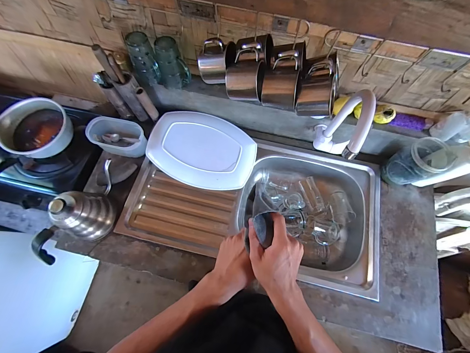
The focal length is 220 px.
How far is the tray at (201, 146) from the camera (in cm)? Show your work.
Edge pixels: (149, 135), (252, 169)
Real size ≈ 35.3 cm
Apparent size = √((252 − 149)² + (169 − 135)²) = 108 px
Depth = focal length × real size / apparent size = 220 × 35.3 / 108 = 71.9 cm
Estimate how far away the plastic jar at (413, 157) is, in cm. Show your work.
Edge pixels: (381, 176), (449, 148)
Real size ≈ 21.4 cm
Apparent size = √((449 − 381)² + (176 − 148)²) = 74 px
Depth = focal length × real size / apparent size = 220 × 21.4 / 74 = 63.6 cm
